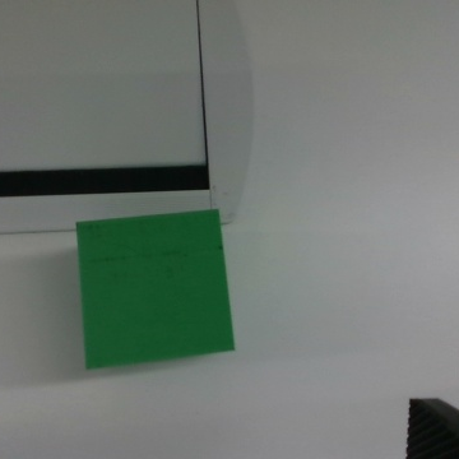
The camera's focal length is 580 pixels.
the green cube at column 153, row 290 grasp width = 5 centimeters
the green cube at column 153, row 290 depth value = 21 centimeters
